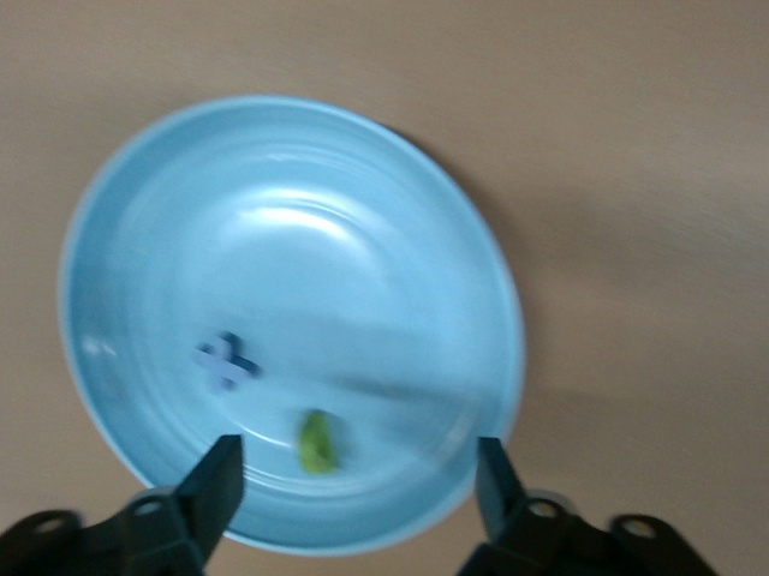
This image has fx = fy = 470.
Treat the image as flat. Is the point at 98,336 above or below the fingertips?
above
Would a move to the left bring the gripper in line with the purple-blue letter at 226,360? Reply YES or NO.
YES
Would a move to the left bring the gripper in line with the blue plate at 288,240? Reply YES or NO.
YES
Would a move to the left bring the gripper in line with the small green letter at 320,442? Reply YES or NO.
YES
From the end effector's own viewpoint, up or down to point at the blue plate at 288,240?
up
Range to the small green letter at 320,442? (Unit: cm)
21.3
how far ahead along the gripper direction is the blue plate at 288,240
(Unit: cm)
4.5
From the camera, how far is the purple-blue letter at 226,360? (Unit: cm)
21.4
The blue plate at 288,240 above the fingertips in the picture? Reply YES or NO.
YES
